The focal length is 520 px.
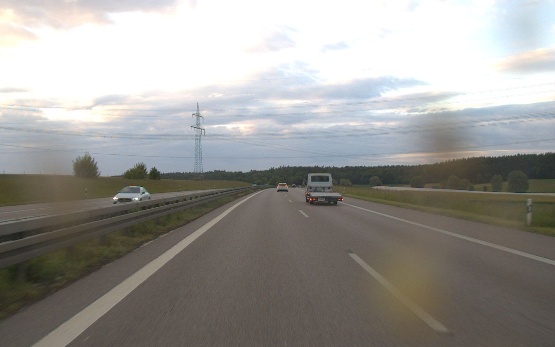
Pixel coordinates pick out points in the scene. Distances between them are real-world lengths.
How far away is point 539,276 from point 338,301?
4281 mm

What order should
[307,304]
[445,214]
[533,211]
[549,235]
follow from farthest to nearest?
[445,214]
[533,211]
[549,235]
[307,304]

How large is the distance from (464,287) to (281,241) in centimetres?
643

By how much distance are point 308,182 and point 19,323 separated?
3497 centimetres

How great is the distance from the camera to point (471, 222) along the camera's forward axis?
21.0 metres

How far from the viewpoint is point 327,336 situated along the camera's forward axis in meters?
5.31

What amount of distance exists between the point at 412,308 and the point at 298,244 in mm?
6667

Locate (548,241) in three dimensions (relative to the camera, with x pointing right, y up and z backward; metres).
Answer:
(7.39, -1.77, -14.36)

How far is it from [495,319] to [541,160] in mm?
14690

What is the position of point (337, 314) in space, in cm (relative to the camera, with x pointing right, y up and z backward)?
(71, -159, -620)

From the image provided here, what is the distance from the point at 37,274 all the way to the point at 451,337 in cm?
612

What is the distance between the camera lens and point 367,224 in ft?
63.8

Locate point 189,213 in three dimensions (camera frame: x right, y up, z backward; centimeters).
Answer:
(-403, -174, -2386)

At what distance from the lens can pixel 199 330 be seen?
5511 millimetres

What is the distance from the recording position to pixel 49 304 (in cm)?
650

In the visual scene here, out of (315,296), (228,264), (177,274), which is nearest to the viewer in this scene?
(315,296)

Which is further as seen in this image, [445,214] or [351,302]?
[445,214]

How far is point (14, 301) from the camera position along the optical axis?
21.8ft

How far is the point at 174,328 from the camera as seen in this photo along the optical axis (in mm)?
5480

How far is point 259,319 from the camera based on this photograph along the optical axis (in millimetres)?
5910

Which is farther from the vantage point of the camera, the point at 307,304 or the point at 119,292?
the point at 119,292

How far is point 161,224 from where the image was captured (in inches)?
709

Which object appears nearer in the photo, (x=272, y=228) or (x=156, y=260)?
(x=156, y=260)
